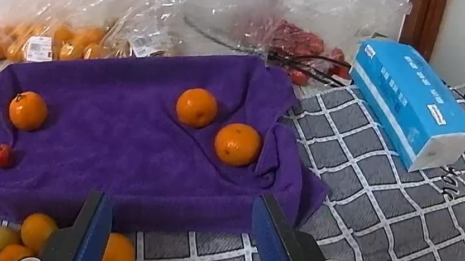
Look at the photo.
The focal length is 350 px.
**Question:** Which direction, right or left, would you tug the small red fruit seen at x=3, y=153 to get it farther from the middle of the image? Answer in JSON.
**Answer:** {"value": "left"}

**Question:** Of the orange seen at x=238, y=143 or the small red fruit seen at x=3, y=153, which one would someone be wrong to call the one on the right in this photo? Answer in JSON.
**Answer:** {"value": "the small red fruit"}

